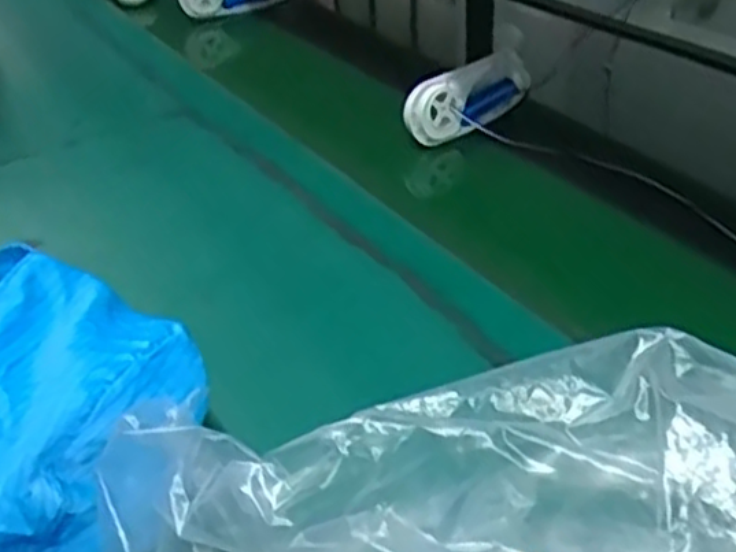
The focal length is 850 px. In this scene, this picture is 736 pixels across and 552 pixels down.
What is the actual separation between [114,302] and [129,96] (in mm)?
336

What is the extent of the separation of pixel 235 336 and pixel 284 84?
50.2 cm

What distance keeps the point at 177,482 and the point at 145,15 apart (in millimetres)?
927

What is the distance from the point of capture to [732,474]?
246 millimetres

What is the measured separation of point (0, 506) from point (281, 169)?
436 mm

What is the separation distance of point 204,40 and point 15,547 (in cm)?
79.3

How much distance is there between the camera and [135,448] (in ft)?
1.036

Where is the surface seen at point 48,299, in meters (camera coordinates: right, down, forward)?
(-0.162, 0.012, 0.427)

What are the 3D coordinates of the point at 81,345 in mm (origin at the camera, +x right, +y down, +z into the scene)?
(-125, 31, 370)

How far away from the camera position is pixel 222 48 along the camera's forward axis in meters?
1.059

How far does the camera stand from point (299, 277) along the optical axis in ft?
2.624

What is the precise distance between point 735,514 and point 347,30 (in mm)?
1059

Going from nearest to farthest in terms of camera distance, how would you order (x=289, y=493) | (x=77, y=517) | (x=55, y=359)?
1. (x=289, y=493)
2. (x=77, y=517)
3. (x=55, y=359)

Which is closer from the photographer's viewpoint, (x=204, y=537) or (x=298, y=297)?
(x=204, y=537)

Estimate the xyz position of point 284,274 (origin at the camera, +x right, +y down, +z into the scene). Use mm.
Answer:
(-79, -1, 803)

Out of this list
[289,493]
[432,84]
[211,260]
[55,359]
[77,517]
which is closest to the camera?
[289,493]

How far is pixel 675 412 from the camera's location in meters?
0.258

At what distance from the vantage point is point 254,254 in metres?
0.750

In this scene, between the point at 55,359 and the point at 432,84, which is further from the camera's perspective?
the point at 432,84

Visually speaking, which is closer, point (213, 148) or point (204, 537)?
point (204, 537)

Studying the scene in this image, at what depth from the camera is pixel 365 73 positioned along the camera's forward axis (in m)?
1.271

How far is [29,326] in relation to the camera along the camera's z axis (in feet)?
1.352

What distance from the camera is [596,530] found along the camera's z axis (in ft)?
1.099
